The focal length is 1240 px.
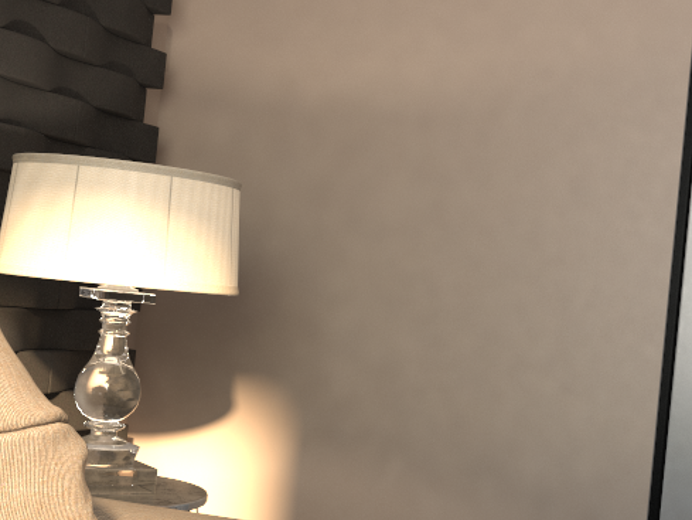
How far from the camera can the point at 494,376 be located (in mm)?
3271

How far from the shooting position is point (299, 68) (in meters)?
3.51

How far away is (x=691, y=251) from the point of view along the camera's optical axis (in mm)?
3164

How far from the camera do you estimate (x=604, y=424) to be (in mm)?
3163

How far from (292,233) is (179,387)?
1.77ft

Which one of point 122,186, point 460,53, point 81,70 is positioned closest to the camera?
point 122,186

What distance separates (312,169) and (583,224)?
77cm

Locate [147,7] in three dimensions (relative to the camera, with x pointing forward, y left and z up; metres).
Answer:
(3.40, 0.51, 0.66)

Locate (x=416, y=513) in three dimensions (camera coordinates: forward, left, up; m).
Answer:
(3.32, -0.19, -0.68)

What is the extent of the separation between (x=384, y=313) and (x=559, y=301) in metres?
0.48

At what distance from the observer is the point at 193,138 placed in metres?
3.60

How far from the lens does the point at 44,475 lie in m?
1.05

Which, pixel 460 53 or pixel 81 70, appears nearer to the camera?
pixel 81 70

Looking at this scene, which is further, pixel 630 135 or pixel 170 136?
pixel 170 136

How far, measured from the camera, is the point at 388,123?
3.41m

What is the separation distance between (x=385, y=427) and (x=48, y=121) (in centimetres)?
115

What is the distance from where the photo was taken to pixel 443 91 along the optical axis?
336cm

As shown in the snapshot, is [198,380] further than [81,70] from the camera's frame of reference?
Yes

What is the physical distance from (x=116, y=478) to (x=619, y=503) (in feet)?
4.35

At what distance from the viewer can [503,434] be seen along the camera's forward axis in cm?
325

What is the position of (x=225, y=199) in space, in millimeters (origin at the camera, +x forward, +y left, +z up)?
(2479, 228, 117)

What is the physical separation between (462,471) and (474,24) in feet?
3.91

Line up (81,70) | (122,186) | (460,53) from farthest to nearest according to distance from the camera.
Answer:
(460,53), (81,70), (122,186)
